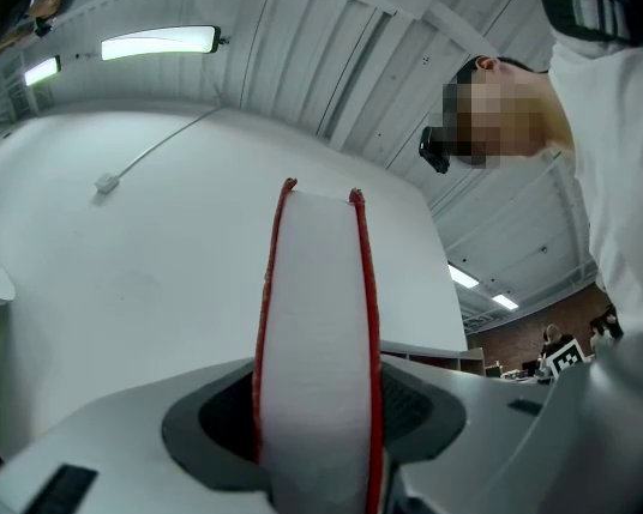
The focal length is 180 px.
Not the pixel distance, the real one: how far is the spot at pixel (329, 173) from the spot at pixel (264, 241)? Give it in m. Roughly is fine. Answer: 0.75
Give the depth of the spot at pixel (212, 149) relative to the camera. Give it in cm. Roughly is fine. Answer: 90
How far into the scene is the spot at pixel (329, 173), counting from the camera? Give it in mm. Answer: 1176
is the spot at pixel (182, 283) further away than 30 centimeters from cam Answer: yes
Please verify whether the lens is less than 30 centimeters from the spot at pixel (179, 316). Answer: no
